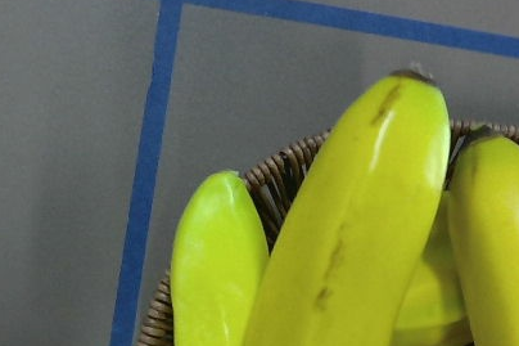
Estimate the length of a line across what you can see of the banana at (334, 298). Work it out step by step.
Real size ≈ 4.3 cm
Opposite edges: (259, 284), (397, 311)
Size in the image = √((397 − 259)² + (311 − 284)²) = 141 px
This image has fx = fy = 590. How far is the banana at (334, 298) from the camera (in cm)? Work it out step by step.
Depth = focal length × real size ÷ size in the image = 590 × 4.3 ÷ 141 = 18.0 cm
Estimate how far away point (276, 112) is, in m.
0.278
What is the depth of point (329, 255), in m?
0.168
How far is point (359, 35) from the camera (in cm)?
28.2
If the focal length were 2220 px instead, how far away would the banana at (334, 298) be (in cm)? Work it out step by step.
Depth = focal length × real size ÷ size in the image = 2220 × 4.3 ÷ 141 = 67.7 cm
